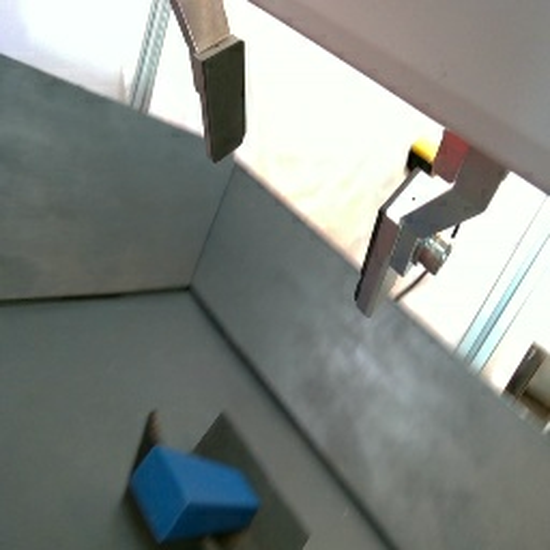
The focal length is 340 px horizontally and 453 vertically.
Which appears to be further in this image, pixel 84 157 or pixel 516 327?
pixel 516 327

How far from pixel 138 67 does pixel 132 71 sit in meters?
0.036

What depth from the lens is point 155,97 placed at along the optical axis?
36.88 inches

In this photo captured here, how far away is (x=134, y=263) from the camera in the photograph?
47.2 cm

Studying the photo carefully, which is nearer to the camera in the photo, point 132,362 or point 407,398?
point 132,362

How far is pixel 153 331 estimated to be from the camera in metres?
0.442

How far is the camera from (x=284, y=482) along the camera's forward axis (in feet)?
1.217

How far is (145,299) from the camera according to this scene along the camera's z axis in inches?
18.91

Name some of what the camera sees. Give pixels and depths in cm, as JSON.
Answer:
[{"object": "long dark blue bar", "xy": [190, 493], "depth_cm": 18.3}, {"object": "dark L-shaped fixture", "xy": [263, 499], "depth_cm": 30.6}]

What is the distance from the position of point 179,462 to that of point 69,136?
0.363m

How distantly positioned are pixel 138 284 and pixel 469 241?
506 millimetres

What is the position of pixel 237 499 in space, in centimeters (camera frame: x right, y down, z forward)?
(-2.4, 12.9, 25.8)

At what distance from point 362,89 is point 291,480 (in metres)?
0.502

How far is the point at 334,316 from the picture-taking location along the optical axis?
1.632ft

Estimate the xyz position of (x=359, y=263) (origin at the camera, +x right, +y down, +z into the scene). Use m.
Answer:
(0.167, -0.020, 0.617)

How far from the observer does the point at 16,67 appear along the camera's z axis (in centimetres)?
37.8

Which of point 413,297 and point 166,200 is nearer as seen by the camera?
point 166,200

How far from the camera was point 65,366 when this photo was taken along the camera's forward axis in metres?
0.338
